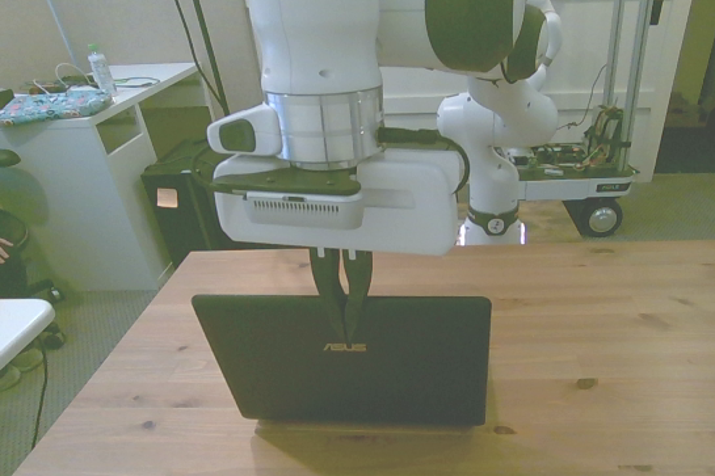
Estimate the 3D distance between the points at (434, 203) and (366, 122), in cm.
7.5
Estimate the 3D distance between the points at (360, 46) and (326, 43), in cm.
2.5
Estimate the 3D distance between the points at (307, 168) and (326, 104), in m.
0.05
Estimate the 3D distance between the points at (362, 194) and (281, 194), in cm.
6.8
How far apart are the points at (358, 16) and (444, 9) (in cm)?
6.7
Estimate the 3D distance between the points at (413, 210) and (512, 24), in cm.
15.1
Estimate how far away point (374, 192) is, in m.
0.39
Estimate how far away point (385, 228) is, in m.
0.40
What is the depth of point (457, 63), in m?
0.40
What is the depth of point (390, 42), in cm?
39.1
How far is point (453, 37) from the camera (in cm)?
37.0
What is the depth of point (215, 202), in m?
0.42
